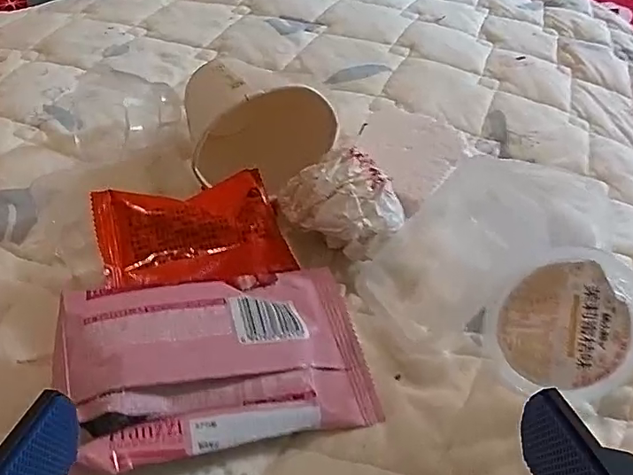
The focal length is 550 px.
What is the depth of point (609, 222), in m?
0.283
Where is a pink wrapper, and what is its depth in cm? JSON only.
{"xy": [189, 369], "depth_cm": 20.2}
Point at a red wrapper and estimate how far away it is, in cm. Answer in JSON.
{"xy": [224, 233], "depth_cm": 24.9}
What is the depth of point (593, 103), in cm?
38.5
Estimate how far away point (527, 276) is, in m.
0.201
